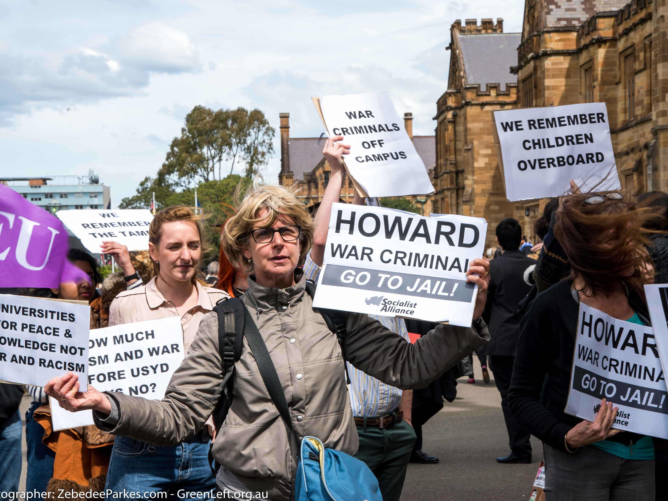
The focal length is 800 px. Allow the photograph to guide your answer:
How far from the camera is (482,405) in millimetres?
9902

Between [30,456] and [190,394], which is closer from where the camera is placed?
[190,394]

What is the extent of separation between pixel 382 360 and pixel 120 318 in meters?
1.74

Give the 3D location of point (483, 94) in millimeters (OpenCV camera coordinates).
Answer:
(9318, -9760, 49978)

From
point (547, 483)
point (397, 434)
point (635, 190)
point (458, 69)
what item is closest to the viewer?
point (547, 483)

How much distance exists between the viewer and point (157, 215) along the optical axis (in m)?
4.20

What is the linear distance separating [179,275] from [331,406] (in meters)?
1.66

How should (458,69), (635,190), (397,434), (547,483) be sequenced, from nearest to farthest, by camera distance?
(547,483)
(397,434)
(635,190)
(458,69)

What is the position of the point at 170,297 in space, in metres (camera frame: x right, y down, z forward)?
(-0.84, 0.24, 4.14)

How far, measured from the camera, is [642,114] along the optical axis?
87.7 feet

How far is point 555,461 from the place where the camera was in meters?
2.96

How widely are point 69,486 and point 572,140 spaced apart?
11.9 ft

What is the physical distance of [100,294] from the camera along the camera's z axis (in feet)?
16.8

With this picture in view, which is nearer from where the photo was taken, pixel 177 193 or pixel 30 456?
pixel 30 456

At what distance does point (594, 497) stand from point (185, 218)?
244 centimetres

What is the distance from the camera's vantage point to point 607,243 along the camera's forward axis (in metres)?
2.83

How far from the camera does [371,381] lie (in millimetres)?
3726

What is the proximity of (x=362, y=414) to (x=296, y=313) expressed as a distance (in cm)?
107

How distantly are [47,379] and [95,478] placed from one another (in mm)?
1347

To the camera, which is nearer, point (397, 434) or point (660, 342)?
point (660, 342)

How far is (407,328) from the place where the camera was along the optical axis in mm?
5674

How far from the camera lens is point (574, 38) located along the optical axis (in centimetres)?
3287

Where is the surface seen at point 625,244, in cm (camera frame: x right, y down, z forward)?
(104, -2, 284)
